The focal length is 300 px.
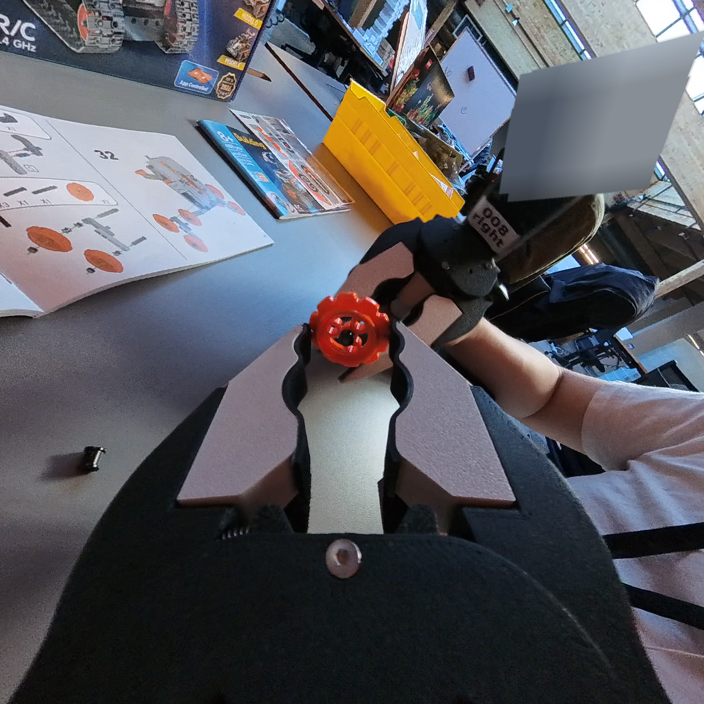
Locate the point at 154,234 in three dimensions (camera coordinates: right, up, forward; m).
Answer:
(-0.128, 0.076, 0.192)

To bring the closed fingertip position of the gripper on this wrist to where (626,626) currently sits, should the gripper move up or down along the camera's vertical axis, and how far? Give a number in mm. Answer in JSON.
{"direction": "down", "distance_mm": 57}

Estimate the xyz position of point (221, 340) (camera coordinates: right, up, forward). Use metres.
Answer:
(-0.084, 0.008, 0.189)

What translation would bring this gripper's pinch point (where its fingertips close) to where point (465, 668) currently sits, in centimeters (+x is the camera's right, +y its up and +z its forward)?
(1.6, -5.6, -11.4)

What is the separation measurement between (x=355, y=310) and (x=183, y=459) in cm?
8.7

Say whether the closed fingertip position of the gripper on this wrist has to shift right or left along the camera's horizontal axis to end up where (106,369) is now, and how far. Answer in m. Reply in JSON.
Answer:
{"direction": "left", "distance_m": 0.115}

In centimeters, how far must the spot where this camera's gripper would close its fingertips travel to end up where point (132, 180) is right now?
19.3

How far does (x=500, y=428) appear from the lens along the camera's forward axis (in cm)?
7.9

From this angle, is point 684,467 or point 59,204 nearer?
point 59,204

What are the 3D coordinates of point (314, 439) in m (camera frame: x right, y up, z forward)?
(-0.025, -0.058, 0.196)

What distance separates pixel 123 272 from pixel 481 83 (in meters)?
4.14

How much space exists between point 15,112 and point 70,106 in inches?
1.85

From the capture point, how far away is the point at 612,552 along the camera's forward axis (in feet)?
0.74

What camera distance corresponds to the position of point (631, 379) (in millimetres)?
4379

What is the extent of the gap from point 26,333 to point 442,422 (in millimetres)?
173

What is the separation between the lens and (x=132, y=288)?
0.17m

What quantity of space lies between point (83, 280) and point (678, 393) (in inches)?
20.40

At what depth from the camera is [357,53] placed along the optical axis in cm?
369.4

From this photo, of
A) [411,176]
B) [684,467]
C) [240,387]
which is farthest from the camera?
[411,176]

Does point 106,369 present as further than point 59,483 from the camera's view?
Yes

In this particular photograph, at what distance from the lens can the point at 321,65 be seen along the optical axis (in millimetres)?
4046

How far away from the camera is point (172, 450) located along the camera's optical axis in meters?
0.07

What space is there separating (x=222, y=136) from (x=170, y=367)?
0.28 metres

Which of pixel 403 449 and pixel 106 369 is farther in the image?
pixel 106 369

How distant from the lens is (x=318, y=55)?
3629 mm

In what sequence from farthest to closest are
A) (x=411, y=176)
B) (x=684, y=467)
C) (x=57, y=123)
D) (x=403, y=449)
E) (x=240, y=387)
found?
(x=411, y=176), (x=684, y=467), (x=57, y=123), (x=240, y=387), (x=403, y=449)

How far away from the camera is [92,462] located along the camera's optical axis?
0.11 m
